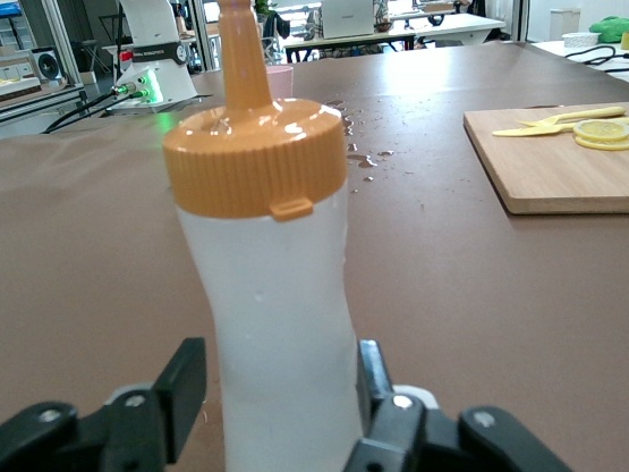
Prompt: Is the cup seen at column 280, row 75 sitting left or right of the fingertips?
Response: Left.

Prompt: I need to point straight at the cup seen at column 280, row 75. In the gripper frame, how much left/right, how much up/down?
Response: Left by 25 mm / up by 171 mm.

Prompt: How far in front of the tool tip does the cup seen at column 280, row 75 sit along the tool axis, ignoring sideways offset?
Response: 402 mm.

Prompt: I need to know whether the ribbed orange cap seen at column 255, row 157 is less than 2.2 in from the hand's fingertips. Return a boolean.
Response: False

